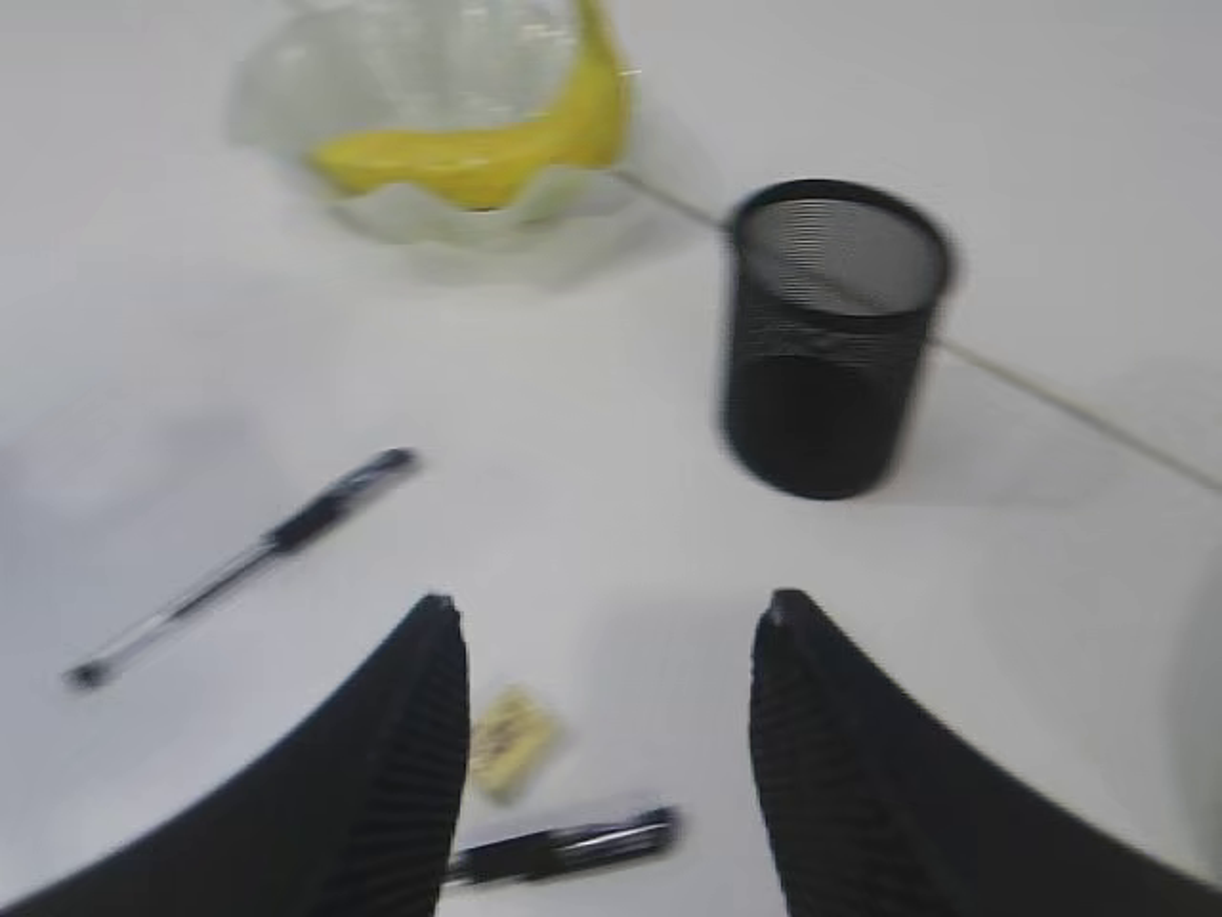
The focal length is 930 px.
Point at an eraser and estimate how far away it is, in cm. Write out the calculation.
Location: (510, 738)
Endpoints: (472, 785), (541, 704)
Size in pixels = sqrt((541 - 472)^2 + (785 - 704)^2) = 106 px
Actual size: about 3.3 cm
Depth = focal length * actual size / size in pixels = 930 * 3.3 / 106 = 29.0 cm
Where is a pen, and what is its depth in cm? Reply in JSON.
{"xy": [566, 847], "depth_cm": 29.2}
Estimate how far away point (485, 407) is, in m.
0.42
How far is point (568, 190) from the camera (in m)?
0.48
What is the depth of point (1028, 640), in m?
0.35
